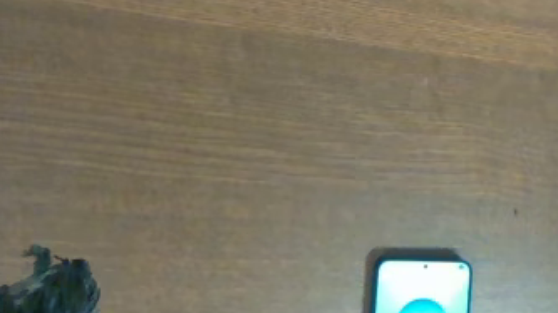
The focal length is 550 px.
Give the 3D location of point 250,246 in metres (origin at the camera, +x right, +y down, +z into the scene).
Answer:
(-0.018, 0.061, 0.383)

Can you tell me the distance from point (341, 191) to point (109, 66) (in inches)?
6.97

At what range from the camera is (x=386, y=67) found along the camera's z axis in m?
0.398

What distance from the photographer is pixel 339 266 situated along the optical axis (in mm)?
393

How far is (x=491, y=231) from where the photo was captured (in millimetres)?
414

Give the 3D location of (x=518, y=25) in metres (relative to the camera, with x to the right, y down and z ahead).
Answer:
(0.196, -0.107, 0.418)

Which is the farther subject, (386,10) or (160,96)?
(386,10)

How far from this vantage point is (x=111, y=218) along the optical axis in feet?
1.207

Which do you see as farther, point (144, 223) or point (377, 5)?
point (377, 5)

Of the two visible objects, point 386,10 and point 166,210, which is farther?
point 386,10

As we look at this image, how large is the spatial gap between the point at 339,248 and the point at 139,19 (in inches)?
8.19

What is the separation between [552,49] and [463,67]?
8.7 cm

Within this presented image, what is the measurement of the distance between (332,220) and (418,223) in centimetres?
6.6

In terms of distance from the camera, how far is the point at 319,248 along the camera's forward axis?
1.282 feet

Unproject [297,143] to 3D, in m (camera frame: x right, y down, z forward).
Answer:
(0.014, -0.010, 0.387)

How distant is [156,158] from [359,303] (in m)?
0.174

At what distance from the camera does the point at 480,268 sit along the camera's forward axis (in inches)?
16.22

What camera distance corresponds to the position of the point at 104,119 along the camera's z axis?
0.367m

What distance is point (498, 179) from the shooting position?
415 mm

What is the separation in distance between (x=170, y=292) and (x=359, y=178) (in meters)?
0.148

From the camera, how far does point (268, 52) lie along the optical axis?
384 mm
